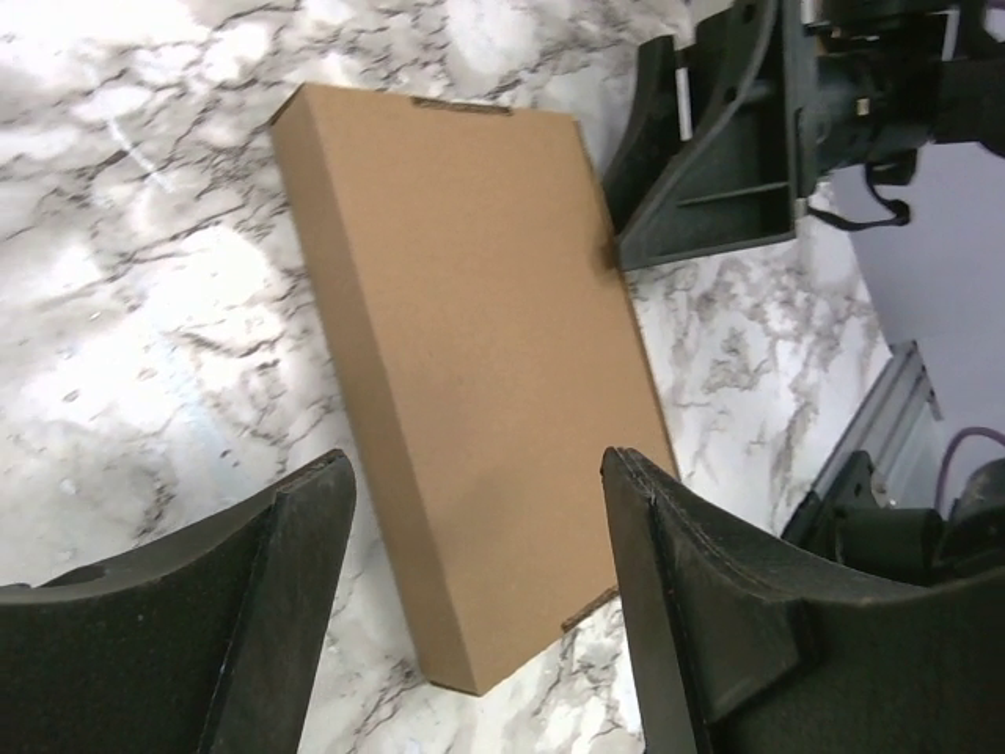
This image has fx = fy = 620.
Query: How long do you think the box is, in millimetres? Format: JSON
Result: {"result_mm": 196}
